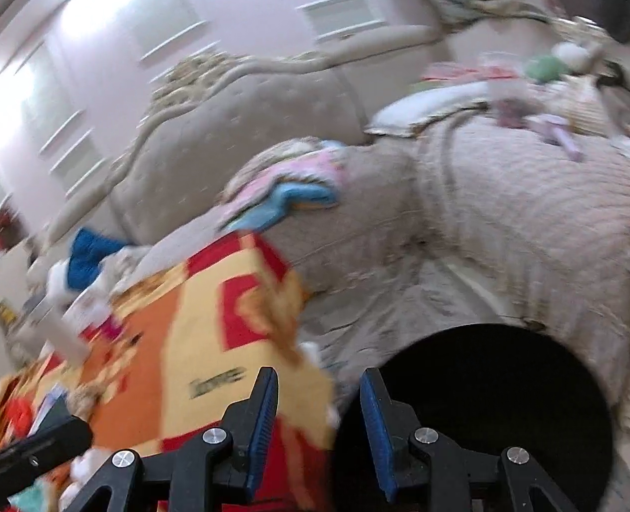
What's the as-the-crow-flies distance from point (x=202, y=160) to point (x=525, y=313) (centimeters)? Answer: Straight line: 155.1cm.
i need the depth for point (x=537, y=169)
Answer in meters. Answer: 0.536m from the camera.
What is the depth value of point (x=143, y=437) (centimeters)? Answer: About 22.5cm from the camera.
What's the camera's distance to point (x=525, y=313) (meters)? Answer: About 0.660m from the camera.
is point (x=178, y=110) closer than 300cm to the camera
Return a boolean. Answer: true
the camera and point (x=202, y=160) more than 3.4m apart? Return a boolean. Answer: false
